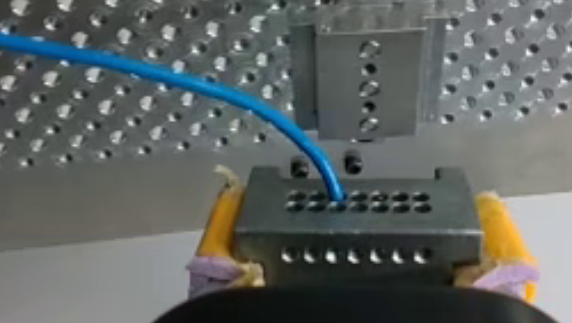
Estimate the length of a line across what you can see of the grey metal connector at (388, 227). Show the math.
Actual size ≈ 4.1 cm
Opposite edges: (234, 224), (479, 230)
Apparent size = sqrt((479 - 234)^2 + (230 - 224)^2) = 245 px
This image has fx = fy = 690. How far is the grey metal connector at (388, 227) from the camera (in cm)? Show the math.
Depth = focal length * actual size / apparent size = 690 * 4.1 / 245 = 11.5 cm
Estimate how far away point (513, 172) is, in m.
0.396
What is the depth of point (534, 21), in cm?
33.0
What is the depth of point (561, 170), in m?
0.399
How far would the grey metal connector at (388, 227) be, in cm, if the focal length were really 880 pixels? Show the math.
Depth = focal length * actual size / apparent size = 880 * 4.1 / 245 = 14.7 cm
